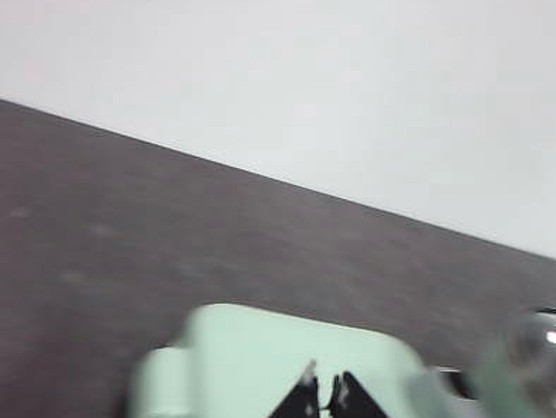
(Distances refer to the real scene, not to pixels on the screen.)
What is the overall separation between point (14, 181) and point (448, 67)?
0.492 meters

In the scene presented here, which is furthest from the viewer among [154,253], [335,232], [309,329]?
[335,232]

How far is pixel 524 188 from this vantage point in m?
0.892

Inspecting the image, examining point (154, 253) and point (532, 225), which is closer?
point (154, 253)

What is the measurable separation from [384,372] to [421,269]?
364 millimetres

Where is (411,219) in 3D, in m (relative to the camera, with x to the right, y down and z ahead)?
(0.183, 0.014, 0.866)

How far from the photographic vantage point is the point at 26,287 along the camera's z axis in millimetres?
474

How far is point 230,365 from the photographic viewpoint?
14.07 inches

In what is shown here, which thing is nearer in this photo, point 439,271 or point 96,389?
point 96,389

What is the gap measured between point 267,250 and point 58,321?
23.8 centimetres

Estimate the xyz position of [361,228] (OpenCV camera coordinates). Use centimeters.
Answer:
(10.3, 2.3, 78.0)

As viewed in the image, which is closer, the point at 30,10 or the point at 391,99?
the point at 30,10

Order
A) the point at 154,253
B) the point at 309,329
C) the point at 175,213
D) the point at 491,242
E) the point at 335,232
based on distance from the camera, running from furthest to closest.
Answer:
the point at 491,242, the point at 335,232, the point at 175,213, the point at 154,253, the point at 309,329

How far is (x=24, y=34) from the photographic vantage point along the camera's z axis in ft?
2.172

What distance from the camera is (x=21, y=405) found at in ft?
1.279

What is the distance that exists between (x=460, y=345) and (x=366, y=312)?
0.362ft

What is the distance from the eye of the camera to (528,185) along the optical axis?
890 millimetres

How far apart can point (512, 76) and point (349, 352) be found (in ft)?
1.716

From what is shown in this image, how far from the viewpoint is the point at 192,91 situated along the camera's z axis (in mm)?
723

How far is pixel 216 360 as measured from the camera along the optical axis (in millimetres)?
357

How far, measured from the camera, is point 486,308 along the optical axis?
2.403 feet

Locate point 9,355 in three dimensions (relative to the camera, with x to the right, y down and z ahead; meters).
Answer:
(-0.169, 0.093, 0.418)

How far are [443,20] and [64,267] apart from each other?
1.623ft
